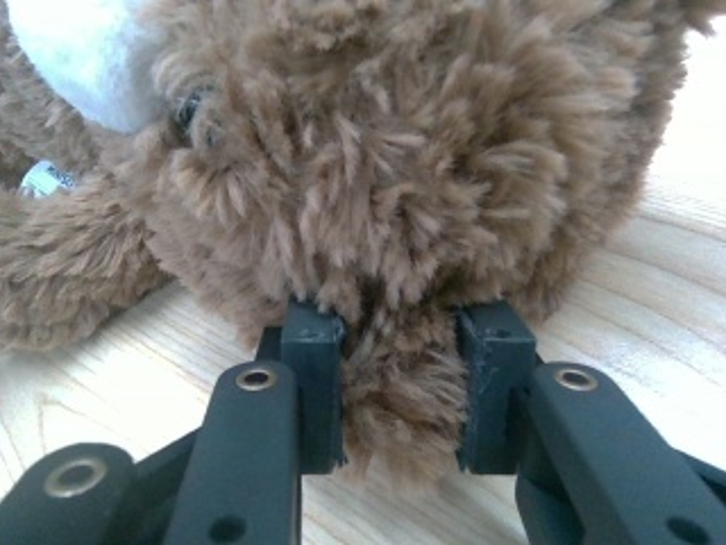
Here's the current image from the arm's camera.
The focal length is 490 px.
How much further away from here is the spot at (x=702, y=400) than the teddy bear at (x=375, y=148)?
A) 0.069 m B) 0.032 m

B

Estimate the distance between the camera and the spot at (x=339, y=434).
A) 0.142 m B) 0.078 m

B

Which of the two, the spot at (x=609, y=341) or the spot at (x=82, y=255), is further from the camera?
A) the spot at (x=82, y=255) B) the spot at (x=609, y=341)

A

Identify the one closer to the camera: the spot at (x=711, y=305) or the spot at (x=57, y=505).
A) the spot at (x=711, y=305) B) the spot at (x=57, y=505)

B

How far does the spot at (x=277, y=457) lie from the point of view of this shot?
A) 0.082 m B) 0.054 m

B

